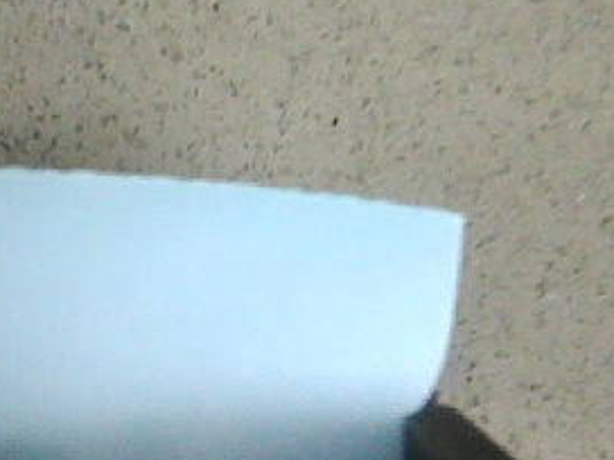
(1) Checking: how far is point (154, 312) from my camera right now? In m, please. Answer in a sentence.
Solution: It's about 0.11 meters away.
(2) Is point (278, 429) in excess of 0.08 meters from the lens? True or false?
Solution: true
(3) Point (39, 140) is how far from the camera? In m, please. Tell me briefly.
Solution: Looks like 0.27 meters.
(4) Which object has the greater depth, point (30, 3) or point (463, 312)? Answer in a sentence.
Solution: Point (463, 312) is more distant.
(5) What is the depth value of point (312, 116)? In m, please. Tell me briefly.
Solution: Approximately 0.31 meters.
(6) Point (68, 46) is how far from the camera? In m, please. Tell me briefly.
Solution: Somewhere near 0.28 meters.
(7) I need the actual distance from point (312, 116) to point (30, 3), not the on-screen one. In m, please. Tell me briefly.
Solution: ~0.08 meters
